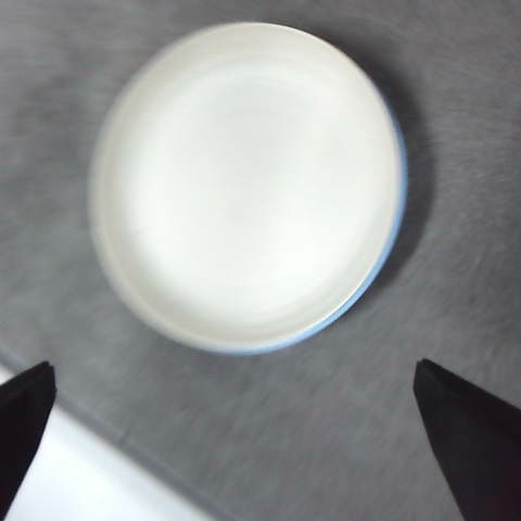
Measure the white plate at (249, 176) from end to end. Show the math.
True size ≈ 20.1 cm
Endpoints: (212, 350), (282, 26)
Size in the image = √((282 - 212)² + (350 - 26)²) = 331 px
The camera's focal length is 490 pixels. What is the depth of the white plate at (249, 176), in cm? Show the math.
Depth = focal length × true size / size in the image = 490 × 20.1 / 331 = 29.8 cm
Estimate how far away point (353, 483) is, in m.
0.277
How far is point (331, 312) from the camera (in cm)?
26.9
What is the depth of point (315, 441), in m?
0.290
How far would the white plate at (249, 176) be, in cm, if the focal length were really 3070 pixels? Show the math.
Depth = focal length × true size / size in the image = 3070 × 20.1 / 331 = 186.4 cm
